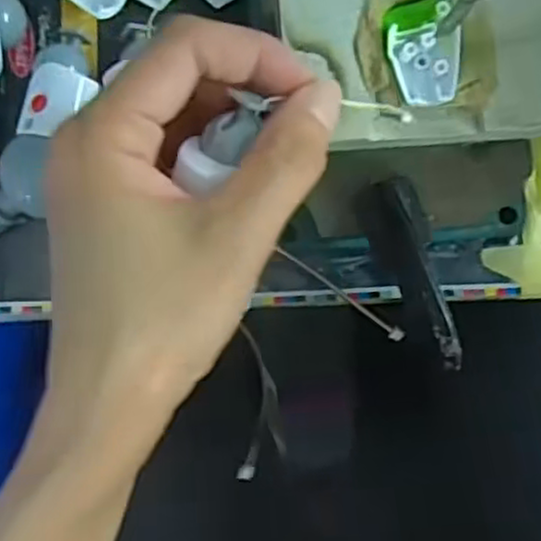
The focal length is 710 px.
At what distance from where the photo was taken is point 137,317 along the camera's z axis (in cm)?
18.8

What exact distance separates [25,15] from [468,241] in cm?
21.7

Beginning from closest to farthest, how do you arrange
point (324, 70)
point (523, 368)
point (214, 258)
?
1. point (214, 258)
2. point (324, 70)
3. point (523, 368)

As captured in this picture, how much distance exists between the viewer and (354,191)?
0.289 meters

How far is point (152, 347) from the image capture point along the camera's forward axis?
192 mm

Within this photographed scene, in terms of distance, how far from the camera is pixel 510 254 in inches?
12.34

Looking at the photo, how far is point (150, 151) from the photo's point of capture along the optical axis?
0.202 m

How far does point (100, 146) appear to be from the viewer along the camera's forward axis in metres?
0.192

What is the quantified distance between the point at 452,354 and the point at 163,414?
11.6cm

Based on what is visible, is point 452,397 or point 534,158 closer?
point 534,158

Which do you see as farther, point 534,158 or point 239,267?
point 534,158

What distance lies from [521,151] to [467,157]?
24mm

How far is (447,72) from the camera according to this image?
10.20 inches

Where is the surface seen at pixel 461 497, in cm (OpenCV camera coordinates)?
(12.6, 15.0, 48.9)

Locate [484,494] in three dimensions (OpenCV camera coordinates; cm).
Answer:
(14.1, 14.8, 48.9)

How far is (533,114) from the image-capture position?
264mm

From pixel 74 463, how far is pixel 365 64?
0.557ft

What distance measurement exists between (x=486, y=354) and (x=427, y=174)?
0.237 meters

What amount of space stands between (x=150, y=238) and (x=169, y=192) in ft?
0.069

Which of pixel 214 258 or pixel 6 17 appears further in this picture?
pixel 6 17

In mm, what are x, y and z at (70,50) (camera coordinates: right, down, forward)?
(-84, -93, 293)

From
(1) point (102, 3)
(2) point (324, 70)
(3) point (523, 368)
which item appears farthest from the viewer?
(3) point (523, 368)

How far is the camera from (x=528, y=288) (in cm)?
31.8
